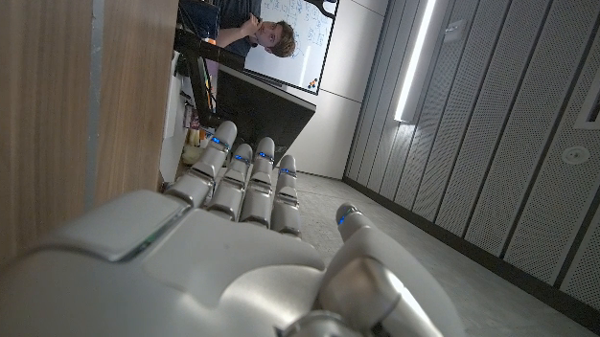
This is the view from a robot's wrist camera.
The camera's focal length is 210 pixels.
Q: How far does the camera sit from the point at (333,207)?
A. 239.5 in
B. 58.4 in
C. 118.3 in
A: B
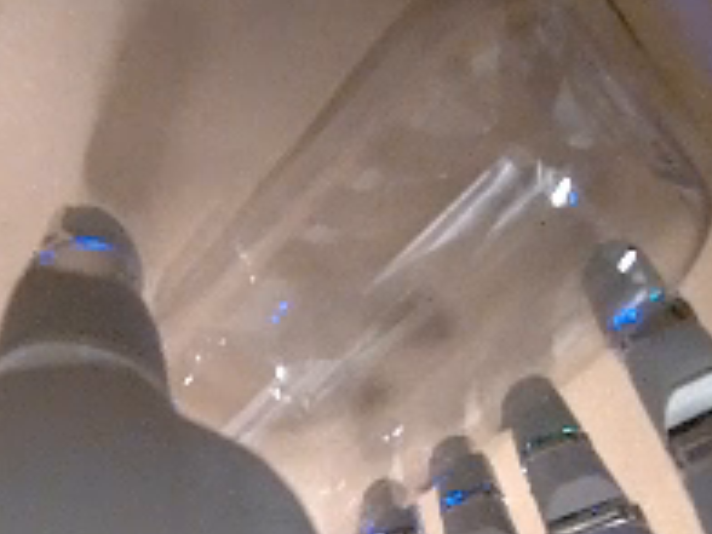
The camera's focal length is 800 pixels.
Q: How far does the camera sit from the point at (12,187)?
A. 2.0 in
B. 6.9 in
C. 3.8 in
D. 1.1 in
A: B
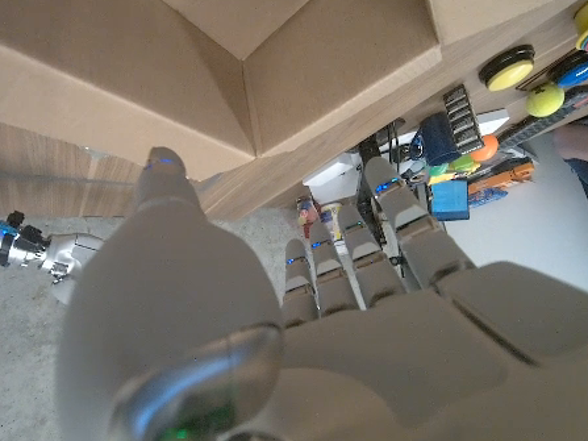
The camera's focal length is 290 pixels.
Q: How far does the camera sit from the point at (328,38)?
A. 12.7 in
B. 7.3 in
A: A
